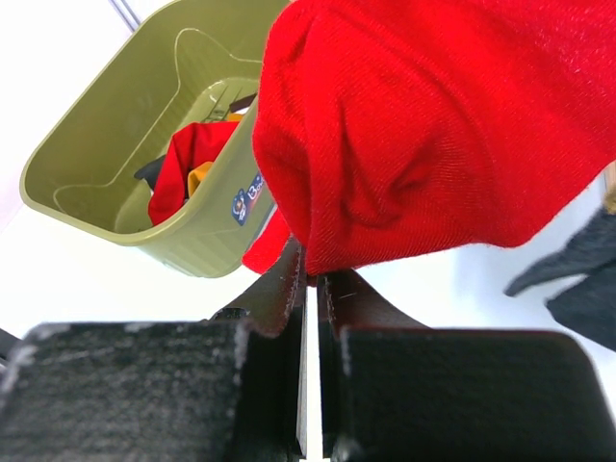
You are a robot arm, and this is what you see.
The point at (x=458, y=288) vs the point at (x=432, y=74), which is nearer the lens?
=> point at (x=432, y=74)
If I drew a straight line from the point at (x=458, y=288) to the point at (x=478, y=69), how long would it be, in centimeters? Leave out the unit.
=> 27.8
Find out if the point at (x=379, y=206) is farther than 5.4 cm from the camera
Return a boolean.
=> true
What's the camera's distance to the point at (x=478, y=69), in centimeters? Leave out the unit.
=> 9.6
